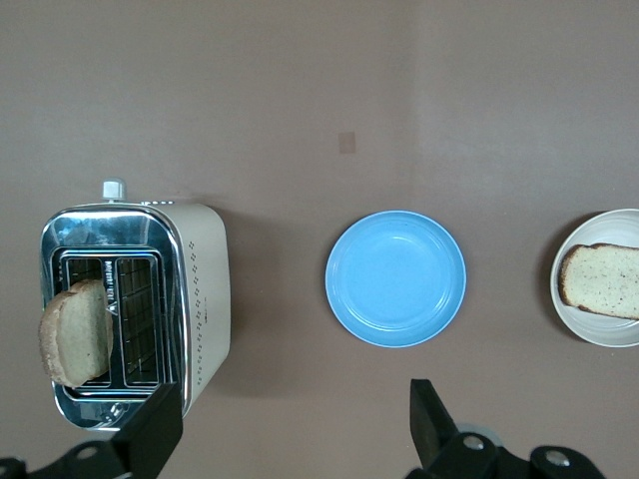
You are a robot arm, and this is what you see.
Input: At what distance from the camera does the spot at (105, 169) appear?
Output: I'd say 22.4 in.
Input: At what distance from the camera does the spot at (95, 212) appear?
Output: I'd say 15.4 in.
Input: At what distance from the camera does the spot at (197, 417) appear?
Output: I'd say 23.9 in.
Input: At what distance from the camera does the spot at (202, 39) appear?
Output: I'd say 21.3 in.
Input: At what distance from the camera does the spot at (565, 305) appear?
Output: I'd say 21.8 in.
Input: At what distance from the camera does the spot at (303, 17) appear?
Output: I'd say 21.0 in.
